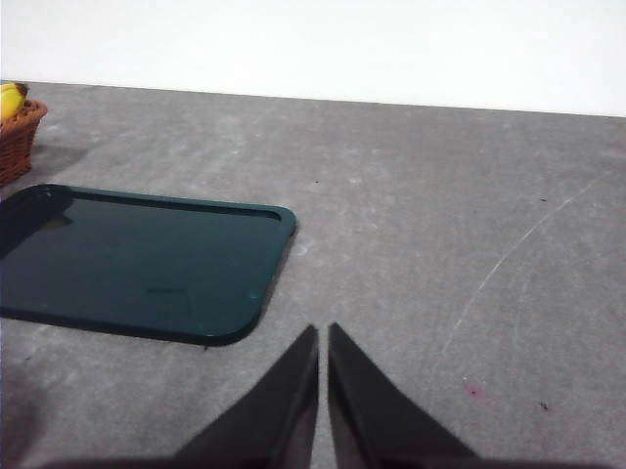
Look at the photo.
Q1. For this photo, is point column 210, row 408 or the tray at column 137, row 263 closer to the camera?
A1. point column 210, row 408

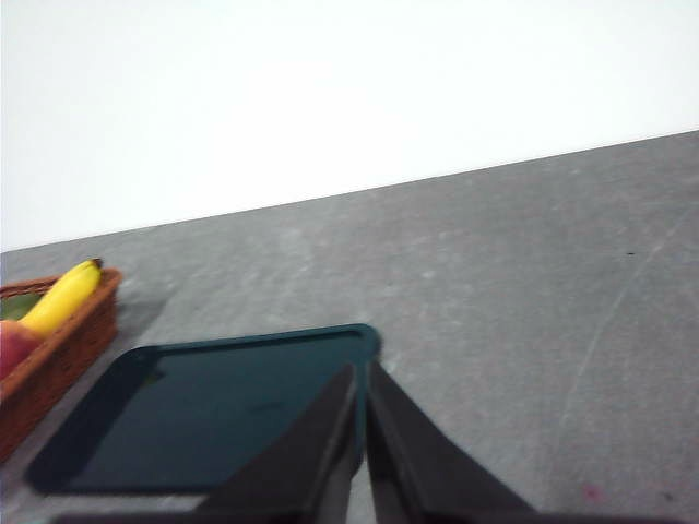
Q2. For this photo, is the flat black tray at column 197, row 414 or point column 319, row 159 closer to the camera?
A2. flat black tray at column 197, row 414

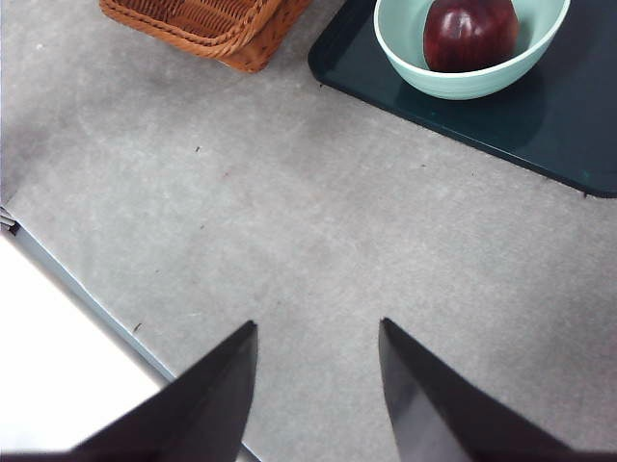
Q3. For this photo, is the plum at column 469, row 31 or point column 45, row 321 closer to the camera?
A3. plum at column 469, row 31

